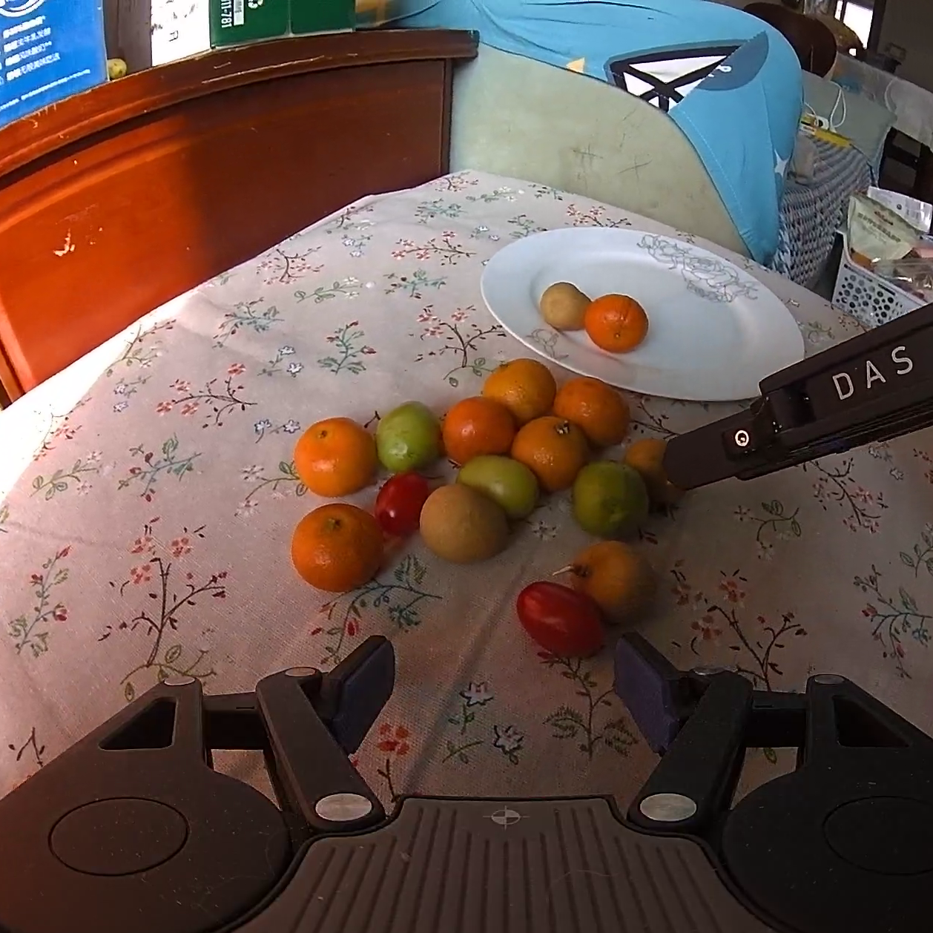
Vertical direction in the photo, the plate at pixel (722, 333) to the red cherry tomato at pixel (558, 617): down.
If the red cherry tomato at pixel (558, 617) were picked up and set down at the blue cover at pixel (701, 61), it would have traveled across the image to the right.
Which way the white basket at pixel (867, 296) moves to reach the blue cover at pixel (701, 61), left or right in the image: left.
